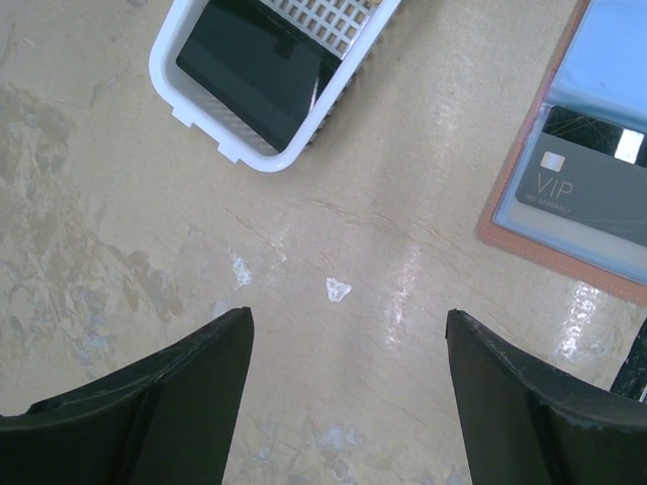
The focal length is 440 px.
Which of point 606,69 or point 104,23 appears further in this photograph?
point 104,23

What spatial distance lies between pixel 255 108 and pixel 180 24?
6.1cm

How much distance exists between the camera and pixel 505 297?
25.4 cm

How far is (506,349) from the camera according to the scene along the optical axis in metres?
0.100

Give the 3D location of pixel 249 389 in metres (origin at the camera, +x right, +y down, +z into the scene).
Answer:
(-0.053, 0.107, 0.323)

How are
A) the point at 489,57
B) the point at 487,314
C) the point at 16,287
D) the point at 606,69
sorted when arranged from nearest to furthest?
1. the point at 606,69
2. the point at 489,57
3. the point at 487,314
4. the point at 16,287

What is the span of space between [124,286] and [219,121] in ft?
0.534

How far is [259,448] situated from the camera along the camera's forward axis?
1.079ft

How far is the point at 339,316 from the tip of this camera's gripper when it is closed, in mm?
145

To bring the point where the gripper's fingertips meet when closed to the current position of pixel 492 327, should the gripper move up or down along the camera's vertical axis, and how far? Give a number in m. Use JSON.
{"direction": "down", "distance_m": 0.028}

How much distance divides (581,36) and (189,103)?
21.6 centimetres

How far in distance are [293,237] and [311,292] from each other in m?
0.039

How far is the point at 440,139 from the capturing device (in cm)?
25.2

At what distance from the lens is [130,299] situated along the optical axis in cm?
34.4

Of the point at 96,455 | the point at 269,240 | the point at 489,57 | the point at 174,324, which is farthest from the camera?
the point at 174,324

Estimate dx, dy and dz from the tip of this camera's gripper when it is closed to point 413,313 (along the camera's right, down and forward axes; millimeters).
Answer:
(50, 20, 126)

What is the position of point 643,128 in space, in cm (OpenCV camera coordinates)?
(16.5, -5.9, 20.7)

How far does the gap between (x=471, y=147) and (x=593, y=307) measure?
0.119 m

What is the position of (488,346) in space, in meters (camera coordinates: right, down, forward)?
(0.040, 0.025, 0.101)

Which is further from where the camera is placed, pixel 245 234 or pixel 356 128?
pixel 245 234

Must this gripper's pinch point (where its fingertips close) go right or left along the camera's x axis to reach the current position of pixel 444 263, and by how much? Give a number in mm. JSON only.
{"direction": "right", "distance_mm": 67}

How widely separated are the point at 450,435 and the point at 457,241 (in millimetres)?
131

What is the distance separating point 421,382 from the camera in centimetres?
28.0

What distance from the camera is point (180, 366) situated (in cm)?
9.5

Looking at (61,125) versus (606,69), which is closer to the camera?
(606,69)

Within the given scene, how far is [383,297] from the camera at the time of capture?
0.279 metres

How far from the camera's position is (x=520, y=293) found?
0.251 m
